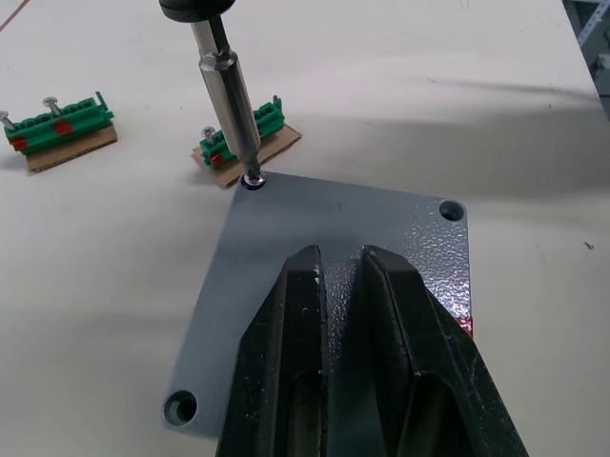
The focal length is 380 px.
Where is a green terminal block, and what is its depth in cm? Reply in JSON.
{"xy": [30, 135], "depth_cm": 17.9}
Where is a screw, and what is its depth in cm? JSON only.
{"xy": [50, 102], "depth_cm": 17.5}
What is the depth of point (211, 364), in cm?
8.8
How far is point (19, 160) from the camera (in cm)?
19.1
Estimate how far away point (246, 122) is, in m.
0.096
